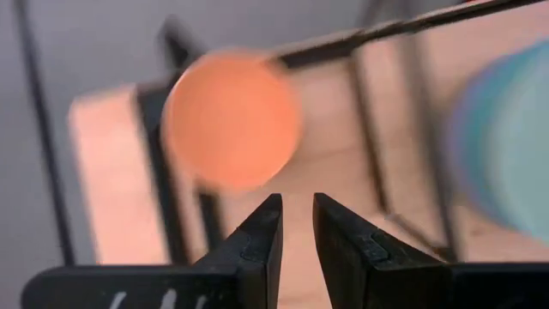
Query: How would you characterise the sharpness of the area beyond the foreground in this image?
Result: The area beyond the foreground is noticeably blurred, with soft and indistinct edges.
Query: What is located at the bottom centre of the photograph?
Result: It is a pair of black gripper fingers.
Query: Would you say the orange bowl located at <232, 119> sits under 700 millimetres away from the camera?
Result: yes
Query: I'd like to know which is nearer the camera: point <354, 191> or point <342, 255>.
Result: Comparing point <354, 191> and point <342, 255>, the smaller distance from the camera belongs to point <342, 255>.
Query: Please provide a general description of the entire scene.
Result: The photograph shows a rounded orange object left of centre and a rounded teal object at the right edge, both against a pale, pinkish-tan surface crossed by dark bars. A grey area is visible along the left and top. Black gripper fingers extend into view from the bottom.
